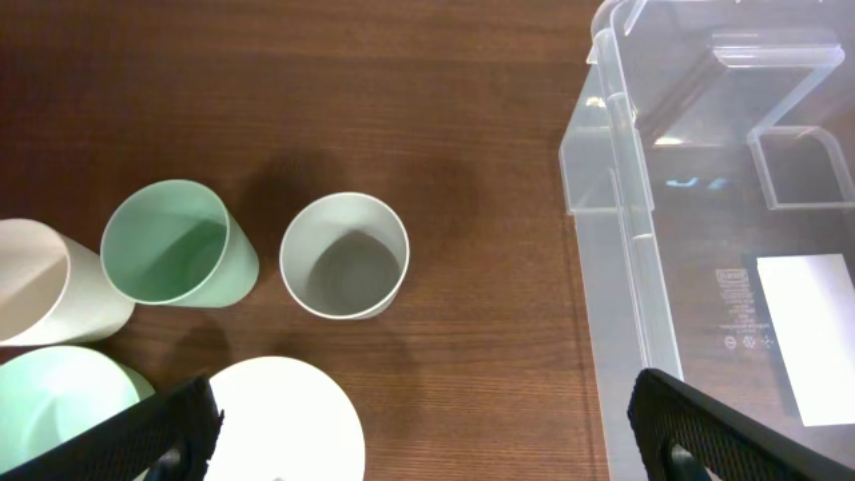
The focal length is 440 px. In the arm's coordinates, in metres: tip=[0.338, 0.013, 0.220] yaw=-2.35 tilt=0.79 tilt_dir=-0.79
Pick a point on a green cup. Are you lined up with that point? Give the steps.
Green cup: pixel (179, 259)
Where the gripper would land, going straight down: (425, 392)
Offset right in the picture ≈ -0.185 m
Offset up in the picture ≈ 0.092 m
Picture right, in the arm's axes = (cos(yaw), sin(yaw)) = (cos(-2.35), sin(-2.35)) = (-0.703, -0.711)
Picture up, in the arm's axes = (-sin(yaw), cos(yaw)) = (0.711, -0.703)
Move = offset right · picture right + offset up · picture up = -0.185 · (-0.703, -0.711) + 0.092 · (0.711, -0.703) = (0.195, 0.067) m
Target = tip + move = (0.338, 0.013) + (0.195, 0.067) = (0.533, 0.080) m
Length of the move = √(0.195² + 0.067²) = 0.206 m
Lined up (within 0.02 m)? 0.206 ≥ 0.02, so no
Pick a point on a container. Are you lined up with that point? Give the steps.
Container: pixel (708, 146)
Where the gripper would land, going straight down: (425, 392)
Offset right in the picture ≈ 0.247 m
Offset up in the picture ≈ 0.205 m
Picture right, in the arm's axes = (cos(yaw), sin(yaw)) = (cos(-2.35), sin(-2.35)) = (-0.703, -0.711)
Picture up, in the arm's axes = (-sin(yaw), cos(yaw)) = (0.711, -0.703)
Move = offset right · picture right + offset up · picture up = 0.247 · (-0.703, -0.711) + 0.205 · (0.711, -0.703) = (-0.028, -0.320) m
Target = tip + move = (0.338, 0.013) + (-0.028, -0.320) = (0.310, -0.307) m
Length of the move = √((-0.028)² + (-0.320)²) = 0.321 m
Lined up (within 0.02 m)? 0.321 ≥ 0.02, so no
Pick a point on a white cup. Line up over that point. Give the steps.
White cup: pixel (345, 245)
Where the gripper would land, going straight down: (425, 392)
Offset right in the picture ≈ -0.063 m
Offset up in the picture ≈ 0.108 m
Picture right, in the arm's axes = (cos(yaw), sin(yaw)) = (cos(-2.35), sin(-2.35)) = (-0.703, -0.711)
Picture up, in the arm's axes = (-sin(yaw), cos(yaw)) = (0.711, -0.703)
Move = offset right · picture right + offset up · picture up = -0.063 · (-0.703, -0.711) + 0.108 · (0.711, -0.703) = (0.121, -0.031) m
Target = tip + move = (0.338, 0.013) + (0.121, -0.031) = (0.459, -0.018) m
Length of the move = √(0.121² + (-0.031)²) = 0.125 m
Already lined up (within 0.02 m)? 0.125 ≥ 0.02, so no
